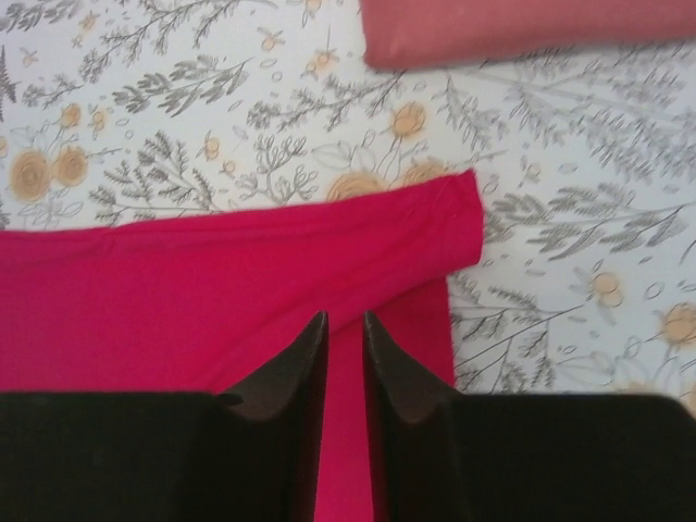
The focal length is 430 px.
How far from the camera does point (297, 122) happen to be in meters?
0.262

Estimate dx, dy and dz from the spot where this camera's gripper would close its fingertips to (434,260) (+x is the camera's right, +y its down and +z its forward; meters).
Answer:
(0.048, -0.022, 0.081)

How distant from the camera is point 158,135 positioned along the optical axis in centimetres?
29.2

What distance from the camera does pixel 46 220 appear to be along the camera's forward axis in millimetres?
318

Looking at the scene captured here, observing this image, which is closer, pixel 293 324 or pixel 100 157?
pixel 293 324

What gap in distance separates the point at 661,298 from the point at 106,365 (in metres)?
0.338

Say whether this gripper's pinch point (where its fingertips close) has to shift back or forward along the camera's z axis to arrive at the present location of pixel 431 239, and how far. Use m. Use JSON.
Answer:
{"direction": "forward", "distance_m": 0.083}

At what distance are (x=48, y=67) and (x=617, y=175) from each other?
394 mm

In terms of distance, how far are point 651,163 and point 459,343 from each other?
13.0 cm

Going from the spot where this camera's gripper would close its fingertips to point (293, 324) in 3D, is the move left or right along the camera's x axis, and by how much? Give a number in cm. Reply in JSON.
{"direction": "left", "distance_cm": 3.1}

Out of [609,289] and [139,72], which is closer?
[609,289]

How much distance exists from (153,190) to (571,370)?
0.278 m

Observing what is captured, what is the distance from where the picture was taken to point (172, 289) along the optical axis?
282 mm

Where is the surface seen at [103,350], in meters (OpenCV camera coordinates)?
(-0.171, 0.059, 0.296)

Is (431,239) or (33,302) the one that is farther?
(33,302)

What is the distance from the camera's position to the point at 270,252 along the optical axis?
263 millimetres

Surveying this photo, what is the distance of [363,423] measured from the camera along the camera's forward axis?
0.243 meters

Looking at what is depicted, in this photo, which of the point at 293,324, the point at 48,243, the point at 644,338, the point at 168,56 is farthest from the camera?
the point at 48,243

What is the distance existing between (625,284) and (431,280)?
0.313 ft

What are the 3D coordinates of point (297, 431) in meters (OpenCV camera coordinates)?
(-0.008, 0.025, 0.064)

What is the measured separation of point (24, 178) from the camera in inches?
12.81

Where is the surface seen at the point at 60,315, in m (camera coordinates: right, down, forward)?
(-0.210, 0.036, 0.308)

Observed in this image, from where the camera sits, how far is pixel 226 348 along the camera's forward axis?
0.267 metres

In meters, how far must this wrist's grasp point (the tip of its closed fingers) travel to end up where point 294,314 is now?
0.109

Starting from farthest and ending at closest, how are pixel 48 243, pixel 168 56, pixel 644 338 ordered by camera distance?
pixel 48 243 > pixel 168 56 > pixel 644 338

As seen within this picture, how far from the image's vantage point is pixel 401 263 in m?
0.235

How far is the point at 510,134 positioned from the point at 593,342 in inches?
4.54
